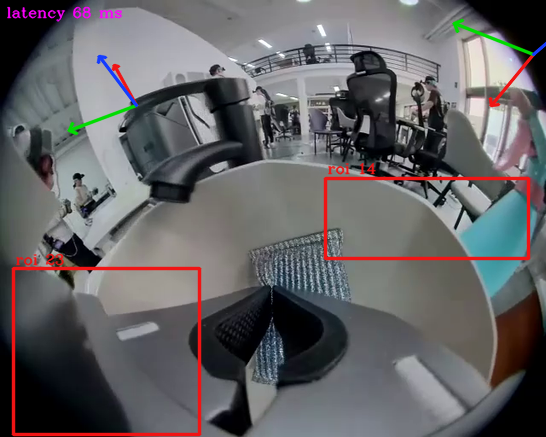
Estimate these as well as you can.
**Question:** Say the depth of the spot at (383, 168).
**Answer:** 1.08 m.

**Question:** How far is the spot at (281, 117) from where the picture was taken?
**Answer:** 3.18 m.

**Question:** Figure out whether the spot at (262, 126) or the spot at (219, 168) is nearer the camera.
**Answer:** The spot at (219, 168).

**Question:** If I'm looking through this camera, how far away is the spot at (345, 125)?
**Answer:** 1.43 m.

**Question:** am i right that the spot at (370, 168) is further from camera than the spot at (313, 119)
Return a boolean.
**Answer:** False

